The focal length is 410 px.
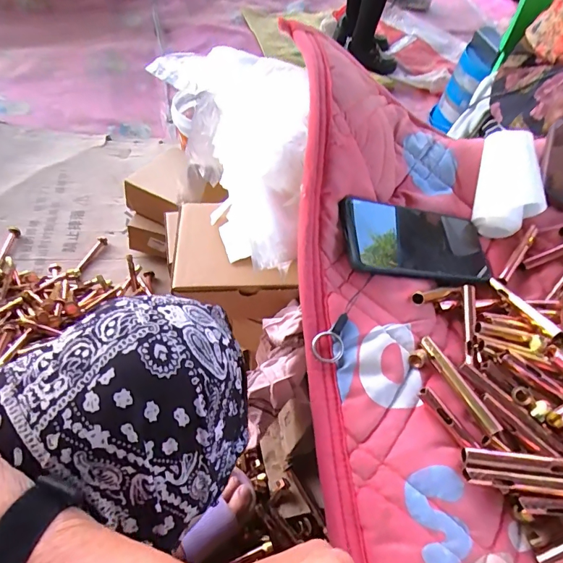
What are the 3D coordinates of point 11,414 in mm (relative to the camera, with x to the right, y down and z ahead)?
(-157, 78, 238)

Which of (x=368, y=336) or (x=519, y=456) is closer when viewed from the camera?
(x=519, y=456)

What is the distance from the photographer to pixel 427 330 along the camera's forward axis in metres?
0.34

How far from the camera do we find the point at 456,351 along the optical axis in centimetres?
34.9

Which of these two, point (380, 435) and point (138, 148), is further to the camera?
point (138, 148)

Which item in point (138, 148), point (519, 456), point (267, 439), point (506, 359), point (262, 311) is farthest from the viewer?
point (138, 148)

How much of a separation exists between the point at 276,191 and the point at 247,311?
172 millimetres

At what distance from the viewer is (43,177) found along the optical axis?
92.3cm

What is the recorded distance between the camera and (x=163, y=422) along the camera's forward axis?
23.6 cm

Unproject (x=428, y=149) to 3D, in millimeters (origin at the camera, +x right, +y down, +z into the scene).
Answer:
(170, -153, 471)

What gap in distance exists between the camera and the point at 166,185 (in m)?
0.77

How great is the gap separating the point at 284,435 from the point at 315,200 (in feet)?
1.32

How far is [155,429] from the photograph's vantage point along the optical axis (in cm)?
23.4

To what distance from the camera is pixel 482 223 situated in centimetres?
42.8

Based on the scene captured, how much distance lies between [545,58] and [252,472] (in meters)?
0.98

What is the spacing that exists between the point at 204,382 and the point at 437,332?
0.683ft

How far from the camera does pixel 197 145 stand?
0.53m

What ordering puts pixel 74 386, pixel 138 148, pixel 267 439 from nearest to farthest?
pixel 74 386, pixel 267 439, pixel 138 148

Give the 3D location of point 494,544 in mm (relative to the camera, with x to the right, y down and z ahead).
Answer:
(139, 172, 266)

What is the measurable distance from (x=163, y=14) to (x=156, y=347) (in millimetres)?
1382

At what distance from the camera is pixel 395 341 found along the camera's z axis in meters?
0.33

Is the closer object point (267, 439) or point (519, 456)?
point (519, 456)

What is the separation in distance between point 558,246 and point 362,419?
0.29 meters
